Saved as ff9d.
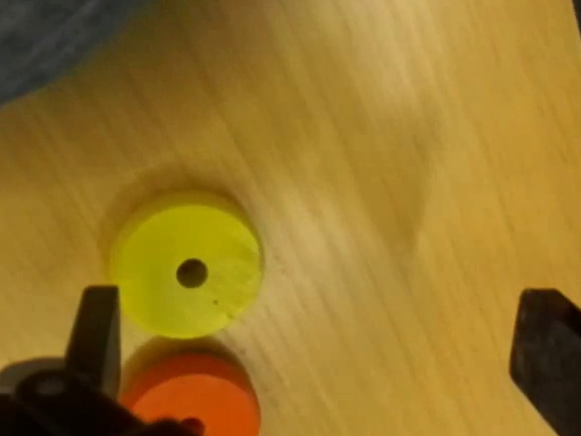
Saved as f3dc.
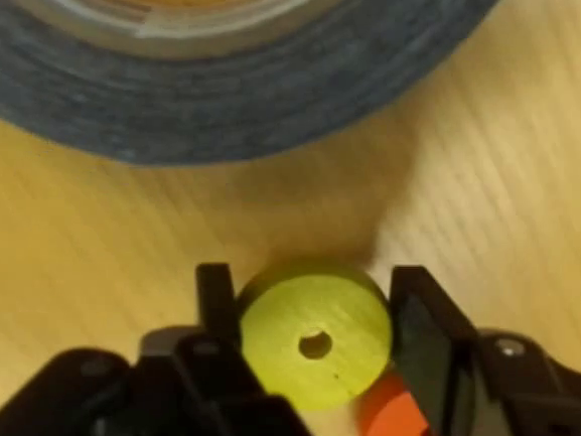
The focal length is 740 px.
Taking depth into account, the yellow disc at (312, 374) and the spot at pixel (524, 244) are seven centimetres apart.
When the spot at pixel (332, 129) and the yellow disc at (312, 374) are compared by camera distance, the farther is the yellow disc at (312, 374).
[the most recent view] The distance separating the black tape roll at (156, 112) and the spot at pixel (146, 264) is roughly seven centimetres.
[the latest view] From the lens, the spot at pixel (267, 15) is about twelve centimetres away.
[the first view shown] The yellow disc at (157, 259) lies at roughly seventeen centimetres from the camera.
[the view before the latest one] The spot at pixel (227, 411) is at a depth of nineteen centimetres.
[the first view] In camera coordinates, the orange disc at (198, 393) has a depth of nineteen centimetres.
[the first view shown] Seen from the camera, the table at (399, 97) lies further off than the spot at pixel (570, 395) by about four centimetres.
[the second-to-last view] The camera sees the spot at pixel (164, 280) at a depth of seventeen centimetres.
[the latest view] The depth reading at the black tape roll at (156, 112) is twelve centimetres.
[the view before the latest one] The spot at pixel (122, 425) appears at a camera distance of ten centimetres.
